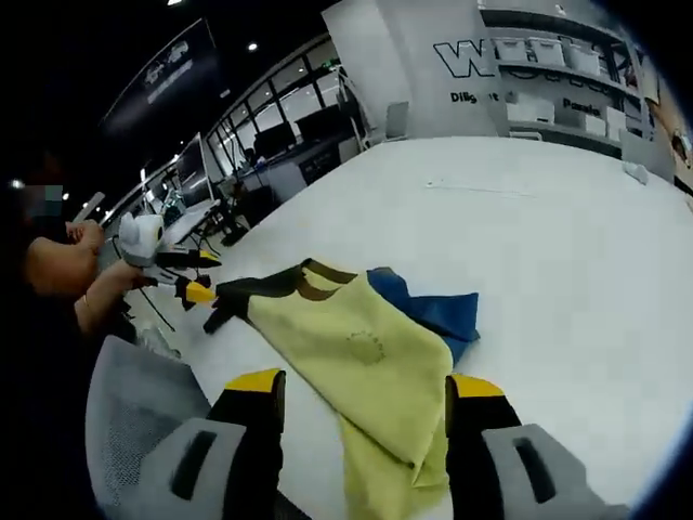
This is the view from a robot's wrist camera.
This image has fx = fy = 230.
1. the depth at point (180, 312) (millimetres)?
Its depth is about 427 millimetres.
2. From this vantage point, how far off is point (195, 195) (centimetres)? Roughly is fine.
Around 62 centimetres.
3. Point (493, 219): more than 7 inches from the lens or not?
yes
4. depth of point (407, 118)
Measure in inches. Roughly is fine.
Close to 67 inches.
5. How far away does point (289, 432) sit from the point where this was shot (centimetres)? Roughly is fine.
About 18 centimetres.
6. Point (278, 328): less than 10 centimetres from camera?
no
